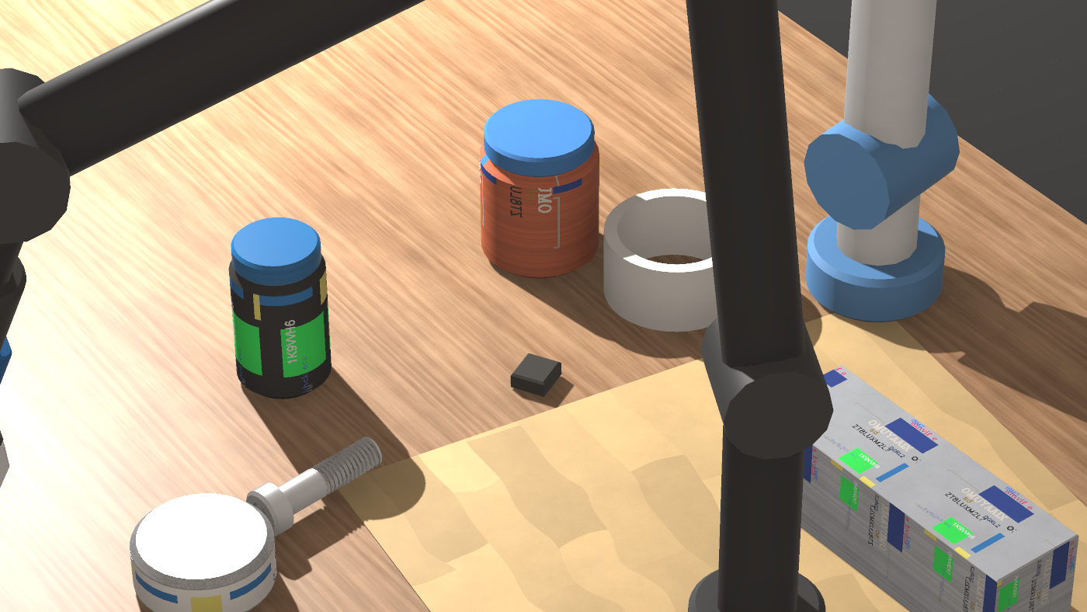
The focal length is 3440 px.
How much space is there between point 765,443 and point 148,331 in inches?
21.21

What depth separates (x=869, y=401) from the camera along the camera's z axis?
2062 mm

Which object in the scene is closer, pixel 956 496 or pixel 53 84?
pixel 53 84

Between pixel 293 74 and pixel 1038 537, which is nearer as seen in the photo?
pixel 1038 537

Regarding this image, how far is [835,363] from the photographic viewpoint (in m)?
2.205

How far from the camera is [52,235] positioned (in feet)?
7.627

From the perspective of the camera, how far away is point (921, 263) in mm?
2232

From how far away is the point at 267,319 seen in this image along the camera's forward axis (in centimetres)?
213.7

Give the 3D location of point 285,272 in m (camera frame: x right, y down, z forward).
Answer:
(-0.159, -0.021, 2.119)

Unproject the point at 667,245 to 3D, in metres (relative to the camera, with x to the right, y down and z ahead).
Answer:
(0.083, -0.041, 2.297)

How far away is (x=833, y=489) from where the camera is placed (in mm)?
2033

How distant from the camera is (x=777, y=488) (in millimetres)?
1893

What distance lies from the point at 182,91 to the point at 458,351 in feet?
1.941

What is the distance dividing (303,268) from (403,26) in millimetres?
448

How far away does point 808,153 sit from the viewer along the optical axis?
2.201 metres

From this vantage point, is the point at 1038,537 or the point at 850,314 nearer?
the point at 1038,537

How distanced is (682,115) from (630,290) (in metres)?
0.245
